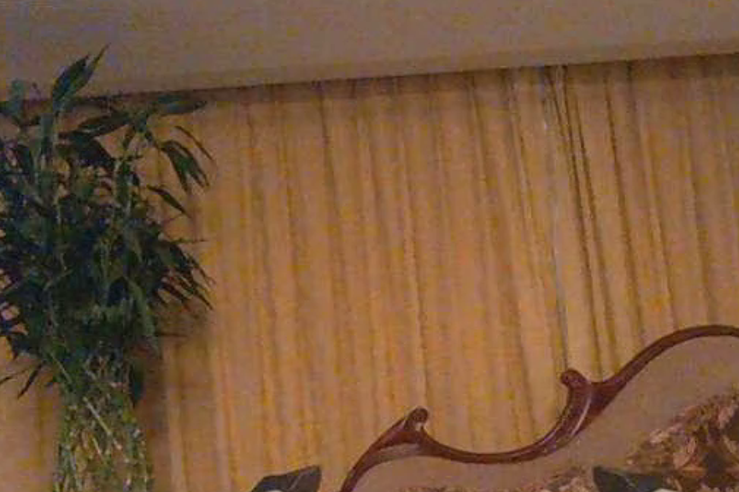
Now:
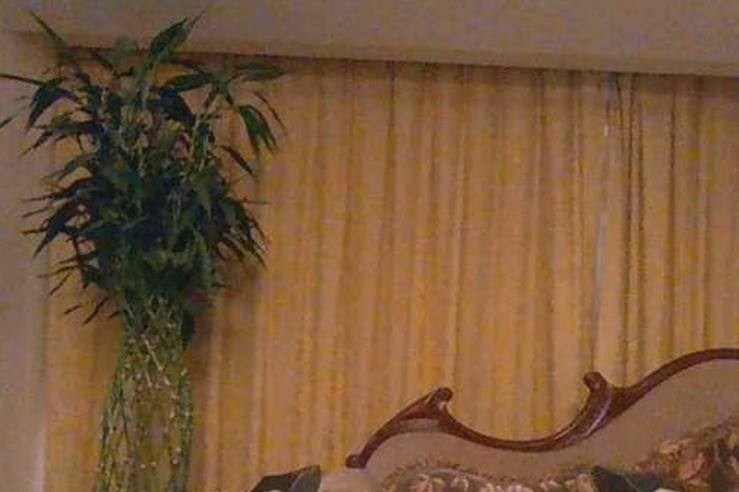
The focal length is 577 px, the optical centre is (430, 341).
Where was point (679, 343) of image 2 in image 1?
[649, 328]
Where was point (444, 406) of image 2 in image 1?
[421, 428]
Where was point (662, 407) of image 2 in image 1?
[645, 396]
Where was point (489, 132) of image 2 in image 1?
[428, 141]
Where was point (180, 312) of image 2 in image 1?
[125, 369]
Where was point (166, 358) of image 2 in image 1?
[114, 420]
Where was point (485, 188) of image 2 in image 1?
[431, 198]
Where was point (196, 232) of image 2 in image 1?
[131, 281]
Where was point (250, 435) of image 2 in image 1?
[221, 489]
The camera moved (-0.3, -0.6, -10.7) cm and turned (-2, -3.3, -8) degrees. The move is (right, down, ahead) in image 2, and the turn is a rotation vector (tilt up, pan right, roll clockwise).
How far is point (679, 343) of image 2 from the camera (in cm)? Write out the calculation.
Match in image 1: (649, 328)
Lens distortion: small
With the camera's turn undone = (649, 328) rotated by (2, 3.3, 8) degrees = (689, 341)
Disparity in x = 689 - 679 = 10 px
Pixels from centre = 689 - 430 = 259 px
Depth = (focal length · move right - pixels from centre · move ahead) / disparity = (577 · (-0.3) - 259 · (-10.7)) / 10 = (-173.1 - (-2771.3)) / 10 = 2598.2 / 10 = 259.8 cm
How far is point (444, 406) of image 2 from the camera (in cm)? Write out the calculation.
Match in image 1: (421, 428)
Lens distortion: small
With the camera's turn undone = (421, 428) rotated by (2, 3.3, 8) degrees = (444, 408)
Disparity in y = 408 - 406 = 2 px, too small to triangulate
Depth ≈ 211.8 cm
